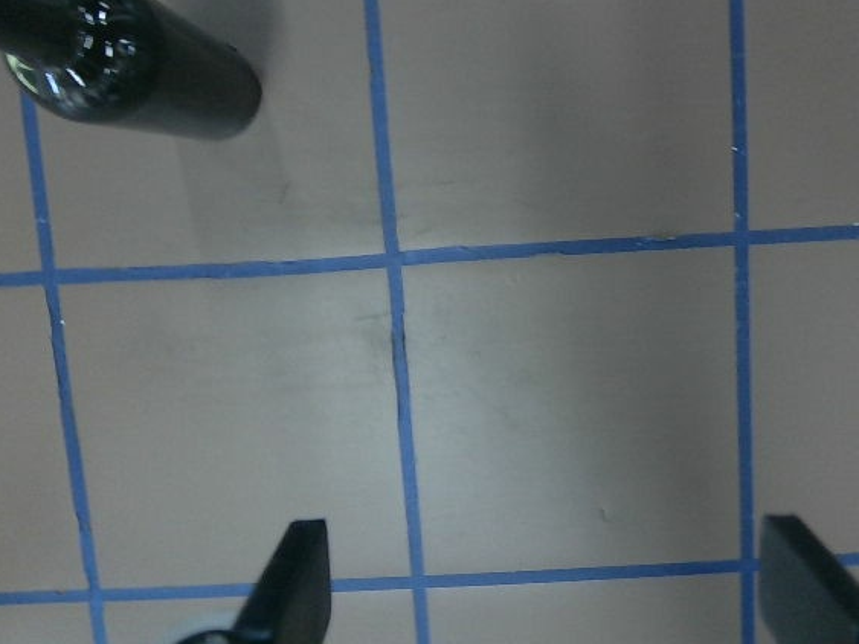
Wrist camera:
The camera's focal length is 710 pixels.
* **the bottle at (95, 49) side relative to gripper (left/right):** Left.
* **the bottle at (95, 49) distance to camera:** 30 cm.
* **hand-cam up/down offset from the gripper's centerline to the bottle at (95, 49):** 14 cm up.
